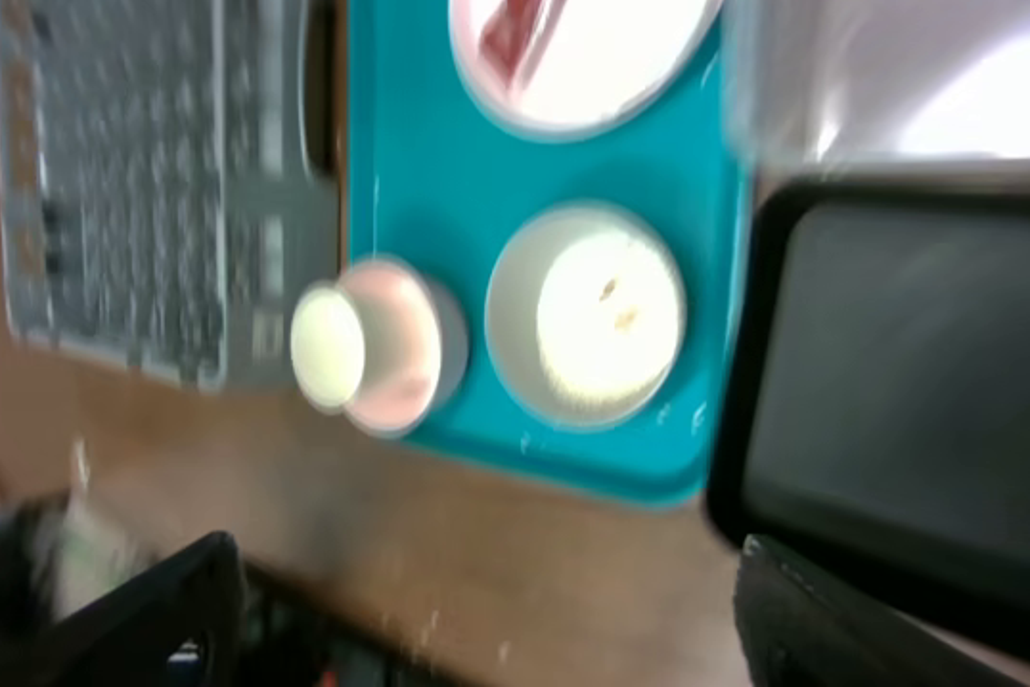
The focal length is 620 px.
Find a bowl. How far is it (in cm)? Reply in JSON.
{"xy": [582, 307], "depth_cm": 38.2}
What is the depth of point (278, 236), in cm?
48.8
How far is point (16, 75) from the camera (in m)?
0.749
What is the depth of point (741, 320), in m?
0.327
